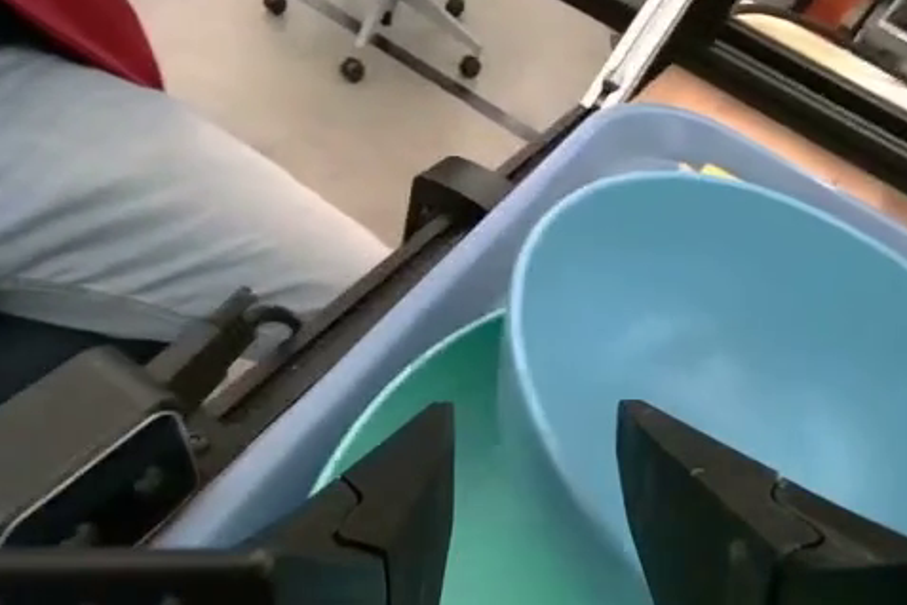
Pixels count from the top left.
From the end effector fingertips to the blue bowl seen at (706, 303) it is 103 millimeters.
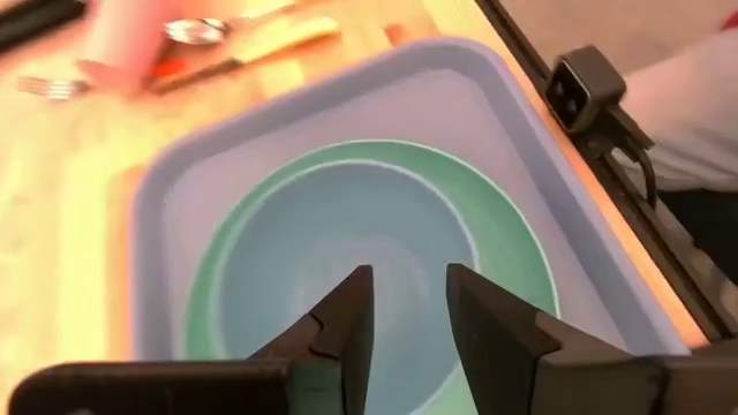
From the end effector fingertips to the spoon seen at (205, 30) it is 421 millimeters.
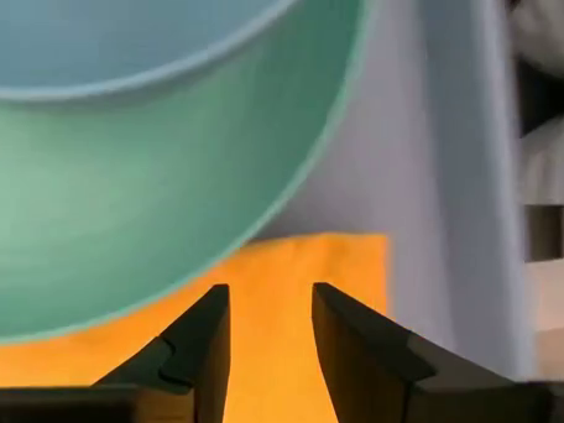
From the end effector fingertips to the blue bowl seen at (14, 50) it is 123 millimeters.
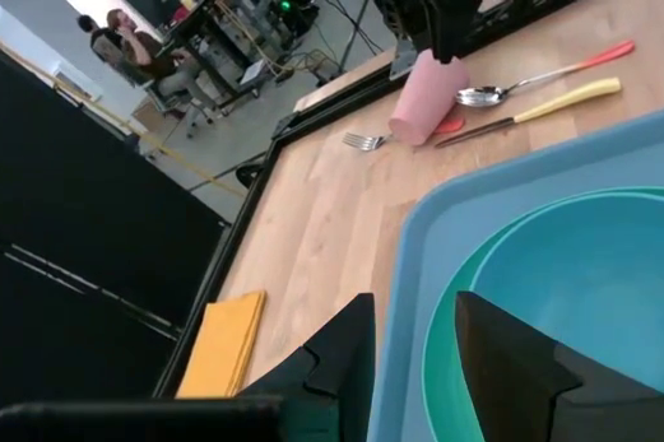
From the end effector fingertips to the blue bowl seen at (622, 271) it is 227 millimeters.
